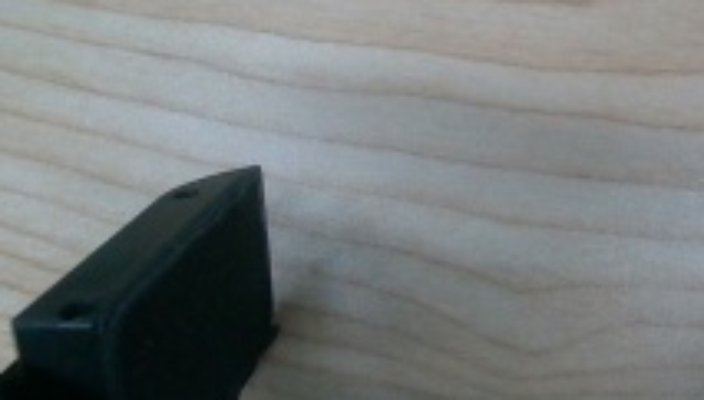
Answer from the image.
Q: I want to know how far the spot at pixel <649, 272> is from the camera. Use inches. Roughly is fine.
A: 4 in
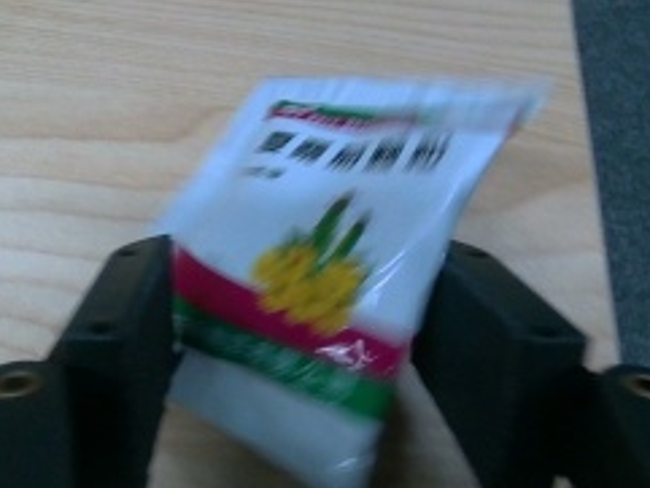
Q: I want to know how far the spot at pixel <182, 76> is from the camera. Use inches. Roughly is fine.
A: 6 in
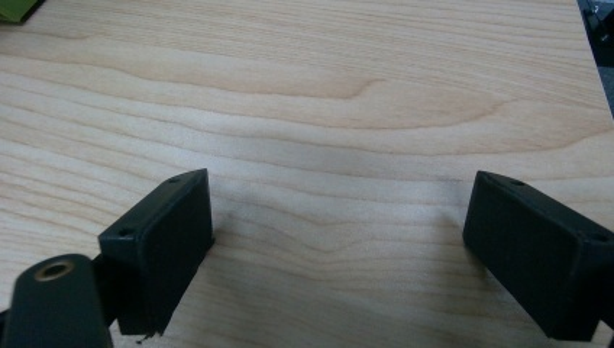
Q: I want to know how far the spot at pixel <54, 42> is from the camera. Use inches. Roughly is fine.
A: 6 in
